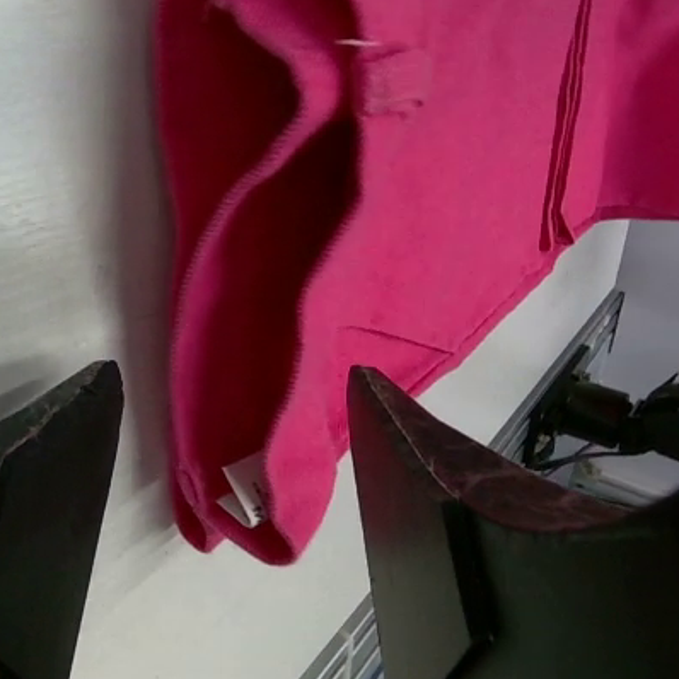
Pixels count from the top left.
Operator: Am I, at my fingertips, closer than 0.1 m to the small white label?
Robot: Yes
